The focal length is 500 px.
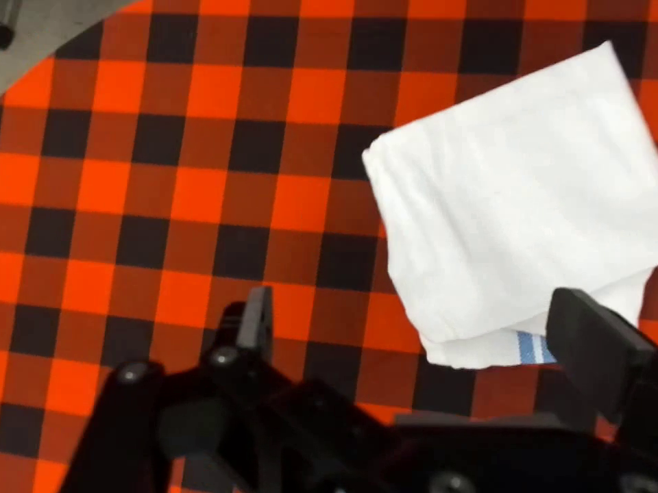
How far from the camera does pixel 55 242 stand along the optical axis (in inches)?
16.17

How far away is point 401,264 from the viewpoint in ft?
1.203

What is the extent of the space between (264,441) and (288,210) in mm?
298

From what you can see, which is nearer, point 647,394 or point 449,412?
point 647,394

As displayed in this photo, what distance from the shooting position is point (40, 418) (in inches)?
15.91

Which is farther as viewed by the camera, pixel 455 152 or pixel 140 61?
pixel 140 61

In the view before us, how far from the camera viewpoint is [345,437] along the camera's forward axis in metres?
0.084

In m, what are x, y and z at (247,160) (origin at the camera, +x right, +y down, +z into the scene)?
(-0.064, -0.068, 0.393)

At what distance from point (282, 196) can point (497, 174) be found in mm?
158

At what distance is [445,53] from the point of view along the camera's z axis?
1.234 ft

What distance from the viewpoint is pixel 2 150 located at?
1.380ft

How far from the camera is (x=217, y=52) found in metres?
0.400

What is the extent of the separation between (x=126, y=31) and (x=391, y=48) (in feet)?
0.717

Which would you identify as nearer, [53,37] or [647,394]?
[647,394]

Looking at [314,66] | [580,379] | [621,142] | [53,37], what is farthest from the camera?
[53,37]

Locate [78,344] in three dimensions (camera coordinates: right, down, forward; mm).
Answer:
(-204, 80, 403)

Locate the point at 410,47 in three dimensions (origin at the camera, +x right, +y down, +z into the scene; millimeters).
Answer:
(61, -150, 380)

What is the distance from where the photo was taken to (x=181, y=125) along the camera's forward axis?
40.1cm

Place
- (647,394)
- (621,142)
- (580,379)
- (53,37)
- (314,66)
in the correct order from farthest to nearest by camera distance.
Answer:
(53,37), (314,66), (621,142), (580,379), (647,394)

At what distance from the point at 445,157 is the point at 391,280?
97 mm

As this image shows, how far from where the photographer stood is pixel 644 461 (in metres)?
0.079

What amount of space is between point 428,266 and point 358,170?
0.292 feet

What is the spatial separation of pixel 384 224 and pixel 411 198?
27 millimetres
